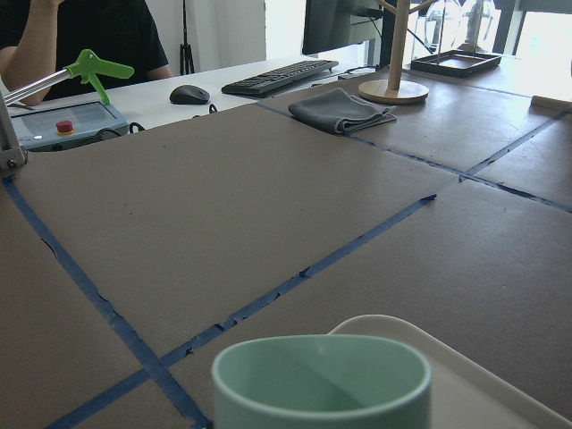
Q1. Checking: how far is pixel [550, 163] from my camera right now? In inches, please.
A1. Approx. 20 inches

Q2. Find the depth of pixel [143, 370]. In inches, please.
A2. Approx. 10 inches

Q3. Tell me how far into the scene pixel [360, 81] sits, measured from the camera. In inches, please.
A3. Approx. 34 inches

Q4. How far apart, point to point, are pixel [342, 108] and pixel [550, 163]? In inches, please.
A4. Approx. 12 inches

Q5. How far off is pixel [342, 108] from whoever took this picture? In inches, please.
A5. Approx. 26 inches

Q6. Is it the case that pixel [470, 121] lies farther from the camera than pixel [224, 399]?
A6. Yes

